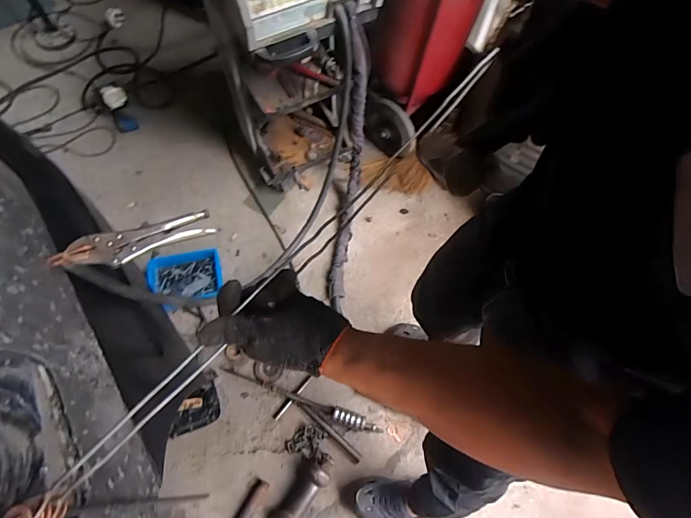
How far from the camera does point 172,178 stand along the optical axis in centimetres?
149.5

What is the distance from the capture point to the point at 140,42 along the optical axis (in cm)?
186.0

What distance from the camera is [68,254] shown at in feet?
1.88

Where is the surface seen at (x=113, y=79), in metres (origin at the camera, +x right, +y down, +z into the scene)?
(-1.011, -0.781, 1.732)

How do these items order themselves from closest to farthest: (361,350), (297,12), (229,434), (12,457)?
1. (361,350)
2. (12,457)
3. (297,12)
4. (229,434)

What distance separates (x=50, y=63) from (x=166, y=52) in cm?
49.9

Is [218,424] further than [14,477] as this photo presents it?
Yes

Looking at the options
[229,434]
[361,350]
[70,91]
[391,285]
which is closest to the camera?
[361,350]

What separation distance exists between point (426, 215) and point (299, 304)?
1.15 meters

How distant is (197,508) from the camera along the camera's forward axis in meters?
1.11

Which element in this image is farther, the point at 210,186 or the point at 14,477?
the point at 210,186

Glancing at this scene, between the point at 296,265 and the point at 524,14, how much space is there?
3.781 ft

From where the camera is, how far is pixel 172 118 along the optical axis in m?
1.64

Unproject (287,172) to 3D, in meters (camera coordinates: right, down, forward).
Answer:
(-0.210, -0.315, 1.442)

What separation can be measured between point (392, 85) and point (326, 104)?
248 mm

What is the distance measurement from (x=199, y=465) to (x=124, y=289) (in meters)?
0.72

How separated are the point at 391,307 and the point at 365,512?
604 mm

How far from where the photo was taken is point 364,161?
1570 millimetres

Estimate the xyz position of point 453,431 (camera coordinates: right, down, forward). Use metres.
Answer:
(0.090, 0.143, 0.330)

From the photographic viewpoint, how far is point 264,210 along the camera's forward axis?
1.50 meters

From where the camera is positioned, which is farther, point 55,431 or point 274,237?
point 274,237

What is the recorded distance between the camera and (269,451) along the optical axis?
1.19 m

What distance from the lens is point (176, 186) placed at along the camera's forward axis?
4.857ft
